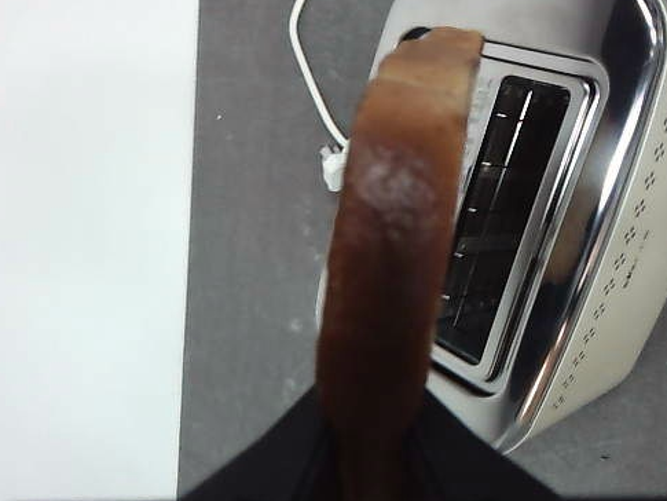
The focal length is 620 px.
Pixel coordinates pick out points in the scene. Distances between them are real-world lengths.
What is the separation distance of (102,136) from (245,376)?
0.313m

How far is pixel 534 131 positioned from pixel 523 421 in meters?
0.141

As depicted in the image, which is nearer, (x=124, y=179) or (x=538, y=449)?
(x=538, y=449)

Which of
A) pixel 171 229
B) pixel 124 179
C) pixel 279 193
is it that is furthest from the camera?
pixel 171 229

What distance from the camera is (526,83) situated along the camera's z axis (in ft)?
0.958

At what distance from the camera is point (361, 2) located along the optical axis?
585 mm

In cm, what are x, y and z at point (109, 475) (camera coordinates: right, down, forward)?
(-27.3, 27.5, 78.2)

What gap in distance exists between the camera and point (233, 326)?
0.752 meters

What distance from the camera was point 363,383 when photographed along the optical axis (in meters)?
0.092

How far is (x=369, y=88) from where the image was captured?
0.090 m

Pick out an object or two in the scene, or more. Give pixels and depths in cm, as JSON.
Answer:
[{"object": "toaster", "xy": [633, 197], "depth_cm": 27.5}]

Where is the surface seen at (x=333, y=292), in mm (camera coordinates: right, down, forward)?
(0, 6, 88)

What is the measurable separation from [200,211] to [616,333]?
1.813 feet

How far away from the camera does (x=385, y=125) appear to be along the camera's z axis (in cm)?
8.5

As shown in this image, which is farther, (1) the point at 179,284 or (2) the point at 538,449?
(1) the point at 179,284

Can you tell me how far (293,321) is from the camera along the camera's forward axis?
0.678m

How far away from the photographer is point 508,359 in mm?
293
